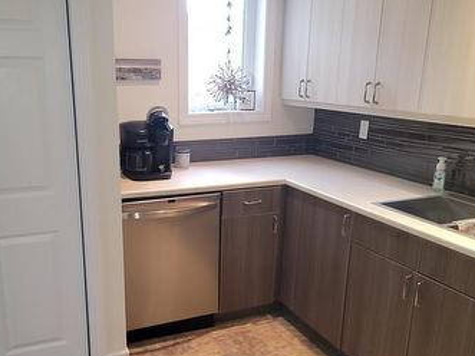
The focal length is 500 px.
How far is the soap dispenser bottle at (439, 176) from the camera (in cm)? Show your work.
Endpoints: (441, 156), (437, 191)
Real size ≈ 18.2 cm
Size in the image = √((441 - 437)² + (191 - 156)²) = 35 px
Distance = focal length × real size / size in the image = 500 × 18.2 / 35 = 260.0 cm
